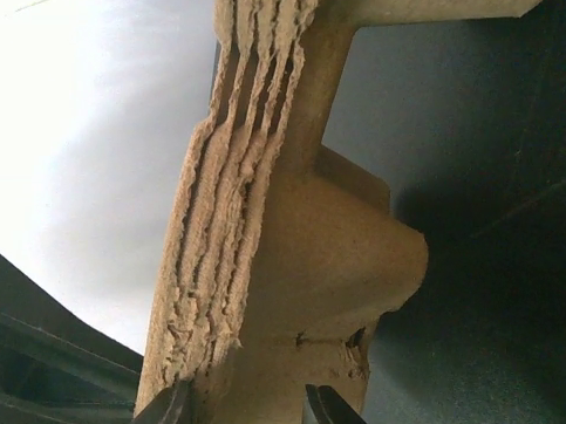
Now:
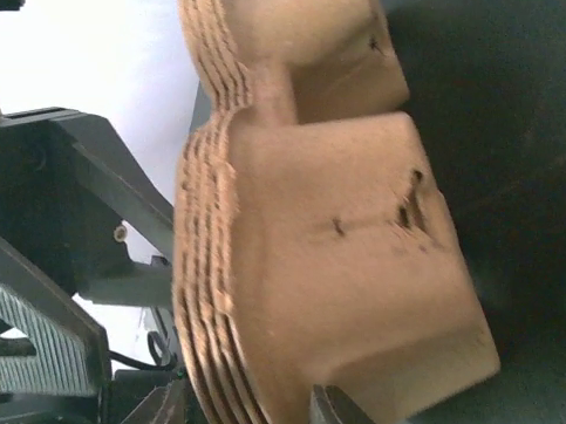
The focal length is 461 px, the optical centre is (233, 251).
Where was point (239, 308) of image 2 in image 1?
moved
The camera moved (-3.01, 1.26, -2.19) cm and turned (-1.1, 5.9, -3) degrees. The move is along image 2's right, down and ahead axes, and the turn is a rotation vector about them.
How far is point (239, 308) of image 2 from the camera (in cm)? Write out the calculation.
Same point in image 1: it moved, so can't triangulate
Depth by eye ≈ 9.3 cm
